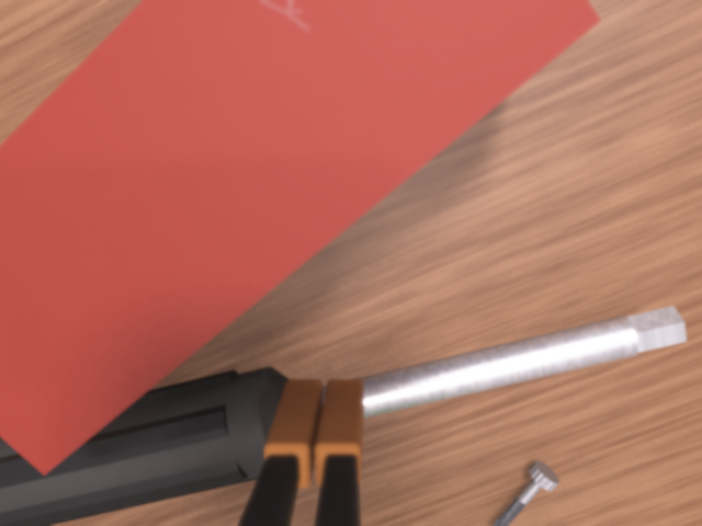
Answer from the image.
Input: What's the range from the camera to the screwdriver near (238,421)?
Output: ~0.111 m
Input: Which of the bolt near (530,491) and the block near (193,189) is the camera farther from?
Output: the bolt
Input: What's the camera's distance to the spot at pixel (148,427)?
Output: ~0.113 m
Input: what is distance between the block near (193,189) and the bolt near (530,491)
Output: ~0.108 m
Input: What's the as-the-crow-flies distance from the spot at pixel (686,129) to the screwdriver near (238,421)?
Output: ~0.110 m
